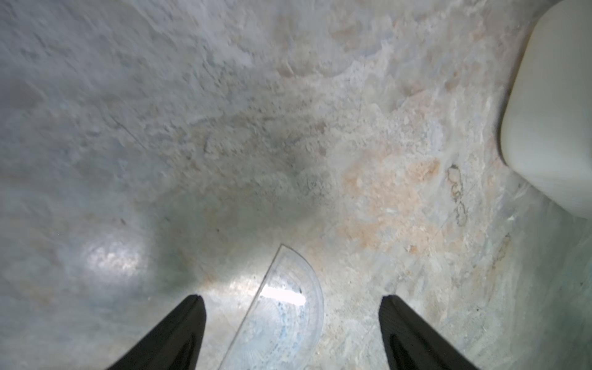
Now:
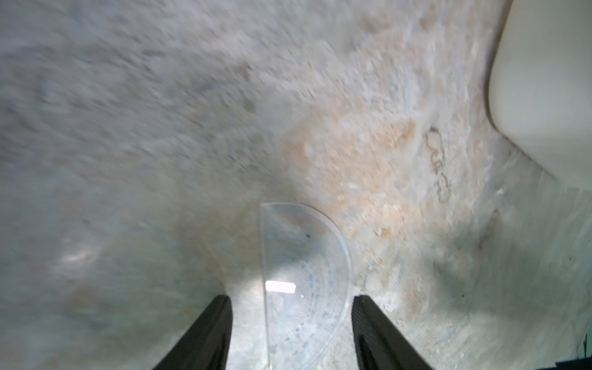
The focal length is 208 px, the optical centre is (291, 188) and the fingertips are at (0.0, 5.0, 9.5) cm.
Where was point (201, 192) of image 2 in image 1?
[287, 212]
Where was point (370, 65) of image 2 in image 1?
[407, 119]
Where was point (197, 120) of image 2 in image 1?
[289, 162]
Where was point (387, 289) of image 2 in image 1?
[412, 297]
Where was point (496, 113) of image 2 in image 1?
[507, 153]
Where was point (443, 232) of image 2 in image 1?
[461, 252]
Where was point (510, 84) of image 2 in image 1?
[519, 132]
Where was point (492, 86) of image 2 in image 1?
[503, 130]
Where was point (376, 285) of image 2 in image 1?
[404, 293]
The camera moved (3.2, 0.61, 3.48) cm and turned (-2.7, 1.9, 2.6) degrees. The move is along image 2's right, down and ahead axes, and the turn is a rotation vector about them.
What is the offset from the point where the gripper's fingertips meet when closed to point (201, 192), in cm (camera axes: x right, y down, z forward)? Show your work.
In image 1: (287, 212)
Lens distortion: small
Corrected for the turn = (287, 212) rotated by (2.7, -1.9, -2.6) degrees = (281, 202)
Parallax in x = 281 - 201 = 80 px
Pixels from centre = 281 - 291 = -10 px
Depth = (focal length * move right - pixels from centre * move ahead) / parallax = (208 * 3.2 - (-10) * 3.48) / 80 = (665.6 - (-34.8)) / 80 = 700.4 / 80 = 8.8 cm
Right of the camera = (x - centre x) * depth / focal length = (201 - 291) * 8.8 / 208 = -3.8 cm
Down from the camera = (y - centre y) * depth / focal length = (192 - 188) * 8.8 / 208 = 0.2 cm
Offset = (right, down, depth) - fingertips = (-3.8, 0.2, 8.8) - (0.0, 5.0, 9.5) = (-3.8, -4.8, -0.7) cm
Between the fingers? no
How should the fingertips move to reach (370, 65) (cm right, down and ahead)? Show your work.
In image 1: (407, 119)
Lens distortion: small
Corrected for the turn = (407, 119) rotated by (2.7, -1.9, -2.6) degrees = (397, 104)
Parallax in y = 104 - 65 = 39 px
Pixels from centre = 104 - 188 = -84 px
Depth = (focal length * move down - pixels from centre * move ahead) / parallax = (208 * 0.61 - (-84) * 3.48) / 39 = (126.88 - (-292.32)) / 39 = 419.2 / 39 = 10.7 cm
Right of the camera: about 4.1 cm
Down from the camera: about -5.9 cm
Offset = (right, down, depth) - fingertips = (4.1, -5.9, 10.7) - (0.0, 5.0, 9.5) = (4.1, -10.9, 1.2) cm
Between the fingers? no
